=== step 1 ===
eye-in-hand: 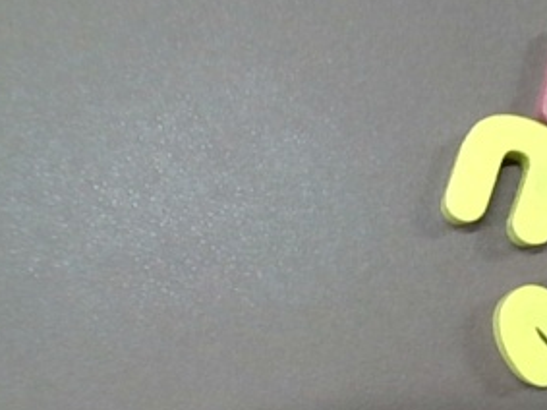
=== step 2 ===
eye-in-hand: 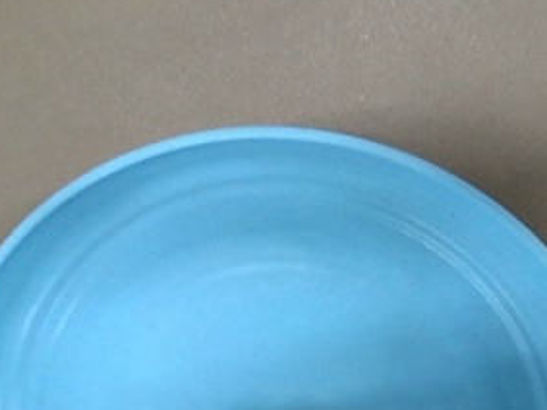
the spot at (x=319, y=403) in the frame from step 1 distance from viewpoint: 152 mm.
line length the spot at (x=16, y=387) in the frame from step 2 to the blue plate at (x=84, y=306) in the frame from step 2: 33 mm.
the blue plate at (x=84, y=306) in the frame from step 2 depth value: 221 mm.
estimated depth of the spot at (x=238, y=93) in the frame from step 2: 216 mm.
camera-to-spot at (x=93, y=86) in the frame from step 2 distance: 221 mm.
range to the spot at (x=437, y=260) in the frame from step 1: 155 mm.
